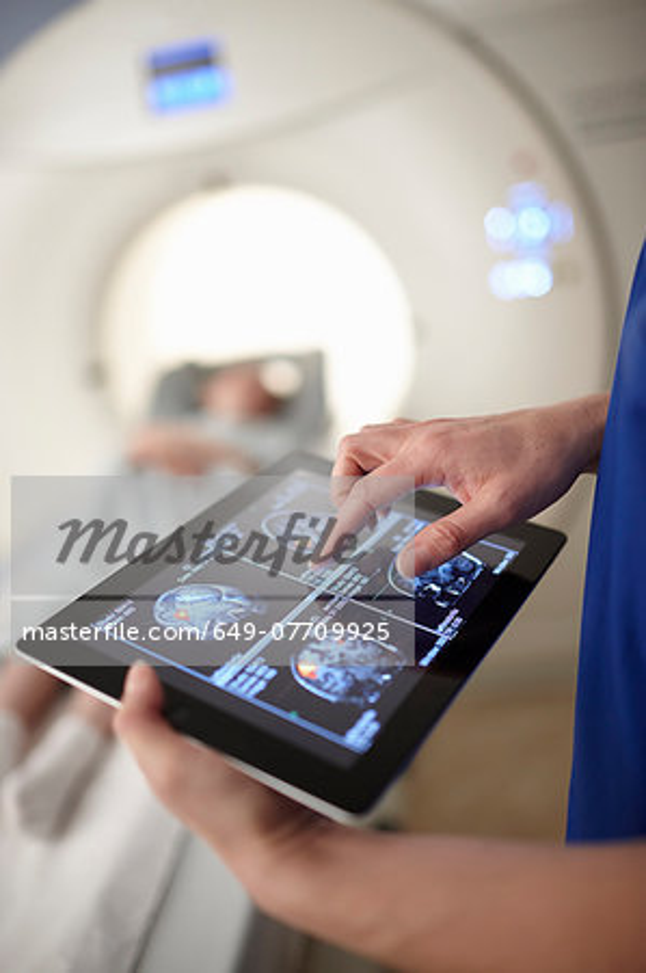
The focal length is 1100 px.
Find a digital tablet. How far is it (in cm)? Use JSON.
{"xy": [299, 632], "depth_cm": 56.9}
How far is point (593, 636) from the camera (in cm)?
58.4
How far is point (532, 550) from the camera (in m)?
0.625
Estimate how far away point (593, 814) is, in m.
0.593
